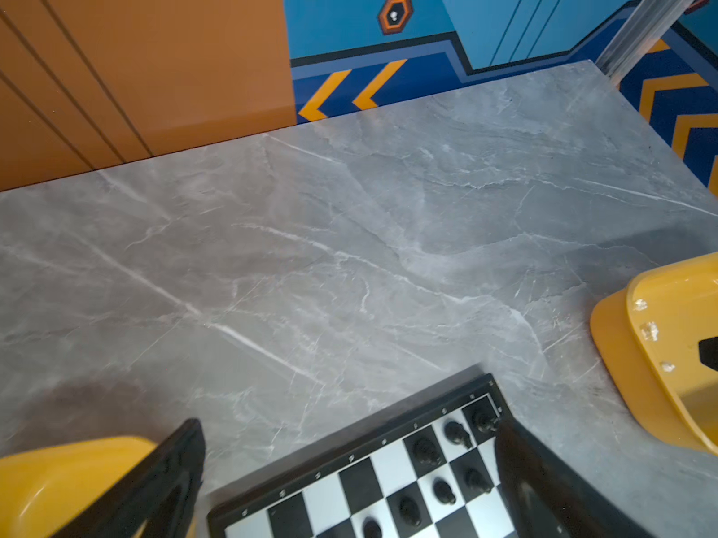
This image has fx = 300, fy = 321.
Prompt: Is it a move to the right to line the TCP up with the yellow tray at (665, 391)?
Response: Yes

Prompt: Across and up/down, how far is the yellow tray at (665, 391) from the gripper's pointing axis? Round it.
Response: Shift 0.28 meters right and 0.12 meters down.

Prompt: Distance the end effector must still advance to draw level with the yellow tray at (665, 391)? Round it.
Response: Still 0.12 meters.

